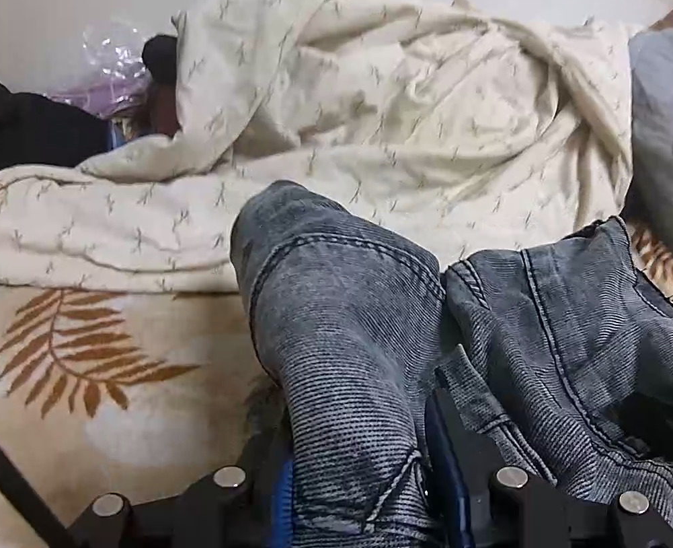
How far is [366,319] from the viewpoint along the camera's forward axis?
0.440 feet

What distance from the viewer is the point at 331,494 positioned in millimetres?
89

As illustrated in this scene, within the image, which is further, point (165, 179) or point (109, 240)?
point (165, 179)

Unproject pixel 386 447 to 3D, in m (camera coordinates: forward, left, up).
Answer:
(0.096, -0.012, -0.043)

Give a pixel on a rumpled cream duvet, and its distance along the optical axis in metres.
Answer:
(392, 99), 0.443 metres

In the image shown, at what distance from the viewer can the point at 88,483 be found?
183 millimetres

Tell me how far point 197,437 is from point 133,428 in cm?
4.2

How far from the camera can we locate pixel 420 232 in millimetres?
405

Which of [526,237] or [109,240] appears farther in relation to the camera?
[526,237]

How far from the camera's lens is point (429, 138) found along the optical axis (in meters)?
0.459

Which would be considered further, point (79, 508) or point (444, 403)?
point (79, 508)

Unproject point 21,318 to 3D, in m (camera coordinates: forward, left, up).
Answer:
(0.264, 0.259, -0.033)

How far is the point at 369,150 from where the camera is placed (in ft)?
1.406

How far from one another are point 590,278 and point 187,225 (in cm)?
33.4

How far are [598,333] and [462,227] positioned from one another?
11.29 inches

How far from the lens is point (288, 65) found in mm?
427

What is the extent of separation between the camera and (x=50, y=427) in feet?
0.666

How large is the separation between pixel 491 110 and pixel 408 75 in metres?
0.128
